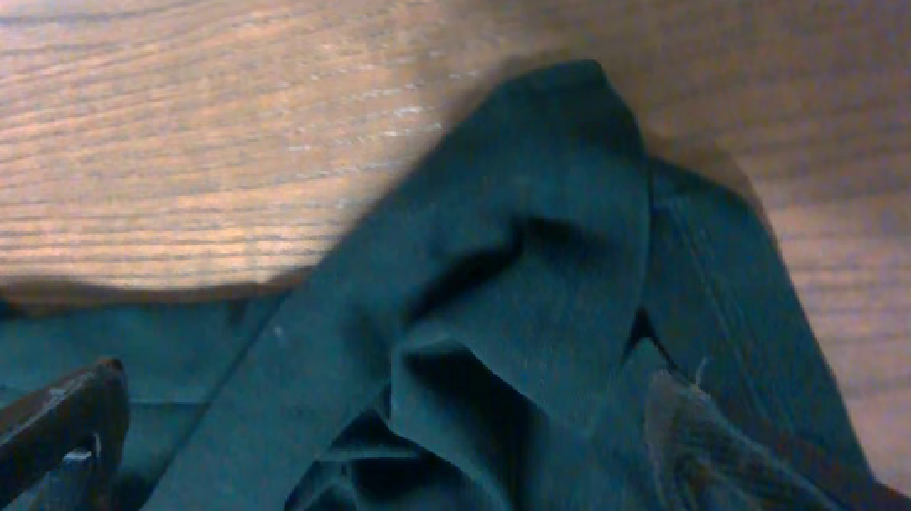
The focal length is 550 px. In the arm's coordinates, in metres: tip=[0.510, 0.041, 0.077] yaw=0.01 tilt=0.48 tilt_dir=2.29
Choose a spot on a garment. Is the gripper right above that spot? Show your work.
Garment: at (423, 384)
Spot straight below the gripper: (454, 321)
Gap right in the picture ≈ -0.009 m
Gap up in the picture ≈ -0.020 m
Picture right, in the arm's axes = (cos(yaw), sin(yaw)) = (cos(0.01), sin(0.01)) = (1.000, 0.010)
Picture up, in the arm's axes = (-sin(yaw), cos(yaw)) = (-0.010, 1.000)
Move = gap right · picture right + gap up · picture up = -0.009 · (1.000, 0.010) + (-0.020) · (-0.010, 1.000) = (-0.009, -0.020) m
New position = tip + move = (0.510, 0.041) + (-0.009, -0.020) = (0.501, 0.021) m
Length of the move = √((-0.009)² + (-0.020)²) = 0.022 m
Lined up (within 0.02 m)? 0.022 ≥ 0.02, so no
